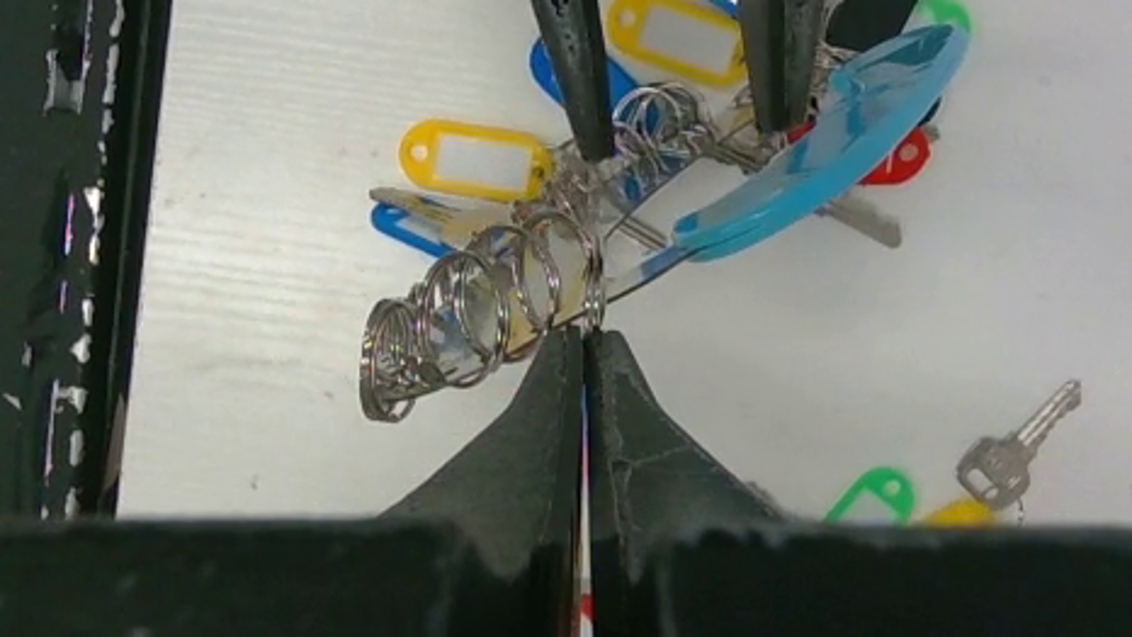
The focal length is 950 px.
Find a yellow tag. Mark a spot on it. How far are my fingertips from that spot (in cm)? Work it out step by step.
Where the fingertips would meet: at (588, 349), depth ≈ 14.9 cm
Yellow tag: at (693, 44), depth ≈ 30.2 cm
Forward = object depth - fingertip depth = 30.2 - 14.9 = 15.3 cm
Right of the fingertips ≈ 3.2 cm
Down from the fingertips ≈ -7.9 cm
Straight-line distance = √(forward² + right² + down²) = √(15.3² + 3.2² + (-7.9)²) = 17.5 cm
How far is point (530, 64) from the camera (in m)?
0.300
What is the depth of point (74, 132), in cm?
29.5
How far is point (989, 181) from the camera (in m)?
0.314
